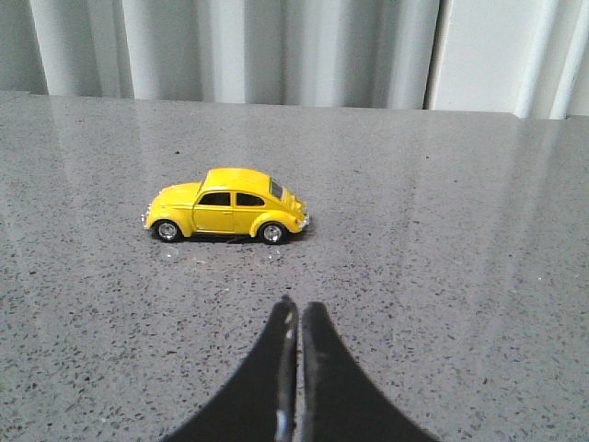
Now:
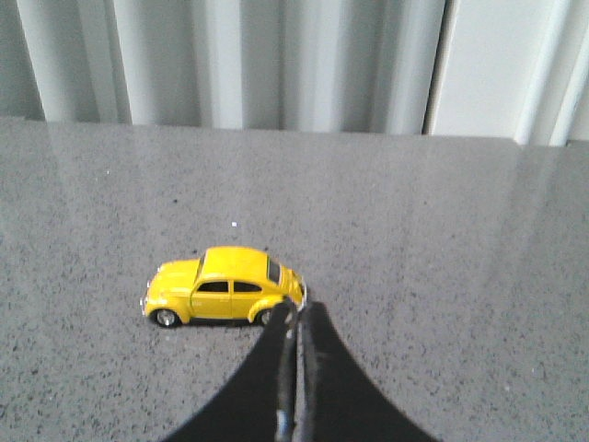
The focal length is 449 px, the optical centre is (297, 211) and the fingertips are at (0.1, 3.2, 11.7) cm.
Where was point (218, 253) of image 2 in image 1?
[220, 171]
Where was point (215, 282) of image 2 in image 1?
[218, 193]
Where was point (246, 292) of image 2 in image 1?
[248, 206]
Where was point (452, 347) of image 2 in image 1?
[456, 260]
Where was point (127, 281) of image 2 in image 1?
[128, 208]
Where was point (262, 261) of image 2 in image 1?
[265, 180]
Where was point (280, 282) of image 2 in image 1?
[282, 198]
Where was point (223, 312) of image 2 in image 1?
[225, 227]
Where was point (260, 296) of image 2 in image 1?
[263, 209]
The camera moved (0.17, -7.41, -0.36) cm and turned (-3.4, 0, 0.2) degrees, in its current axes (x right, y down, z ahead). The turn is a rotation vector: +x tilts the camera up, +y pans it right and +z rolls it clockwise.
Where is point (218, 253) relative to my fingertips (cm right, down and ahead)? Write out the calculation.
Match in image 1: (220, 171)
Lens distortion: small
Without the rotation = (220, 171) rotated by (3.4, 0, -0.2) degrees = (219, 144)
Parallax in y = 144 - 253 = -109 px
Pixels from centre = 144 - 211 = -67 px
Depth = (focal length × move down - pixels from centre × move ahead) / parallax = (449 × (-7.41) - (-67) × (-0.36)) / (-109) = (-3327.09 - 24.12) / (-109) = -3351.21 / (-109) = 30.7 cm
Right of the camera = (x - centre x) × depth / focal length = (218 - 297) × 30.7 / 449 = -5.4 cm
Down from the camera = (y - centre y) × depth / focal length = (253 - 211) × 30.7 / 449 = 2.9 cm
Offset = (right, down, depth) - fingertips = (-5.4, 2.9, 30.7) - (0.1, 3.2, 11.7) = (-5.5, -0.3, 19.0) cm
Between the fingers? no
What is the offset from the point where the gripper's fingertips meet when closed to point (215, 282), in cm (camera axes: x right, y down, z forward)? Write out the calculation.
Match in image 1: (218, 193)
Lens distortion: small
Without the rotation = (218, 193) rotated by (3.4, 0, -0.2) degrees = (218, 166)
Parallax in y = 166 - 282 = -116 px
Pixels from centre = 166 - 211 = -45 px
Depth = (focal length × move down - pixels from centre × move ahead) / parallax = (449 × (-7.41) - (-45) × (-0.36)) / (-116) = (-3327.09 - 16.2) / (-116) = -3343.29 / (-116) = 28.8 cm
Right of the camera = (x - centre x) × depth / focal length = (215 - 297) × 28.8 / 449 = -5.3 cm
Down from the camera = (y - centre y) × depth / focal length = (282 - 211) × 28.8 / 449 = 4.6 cm
Offset = (right, down, depth) - fingertips = (-5.3, 4.6, 28.8) - (0.1, 3.2, 11.7) = (-5.4, 1.4, 17.1) cm
Between the fingers? no
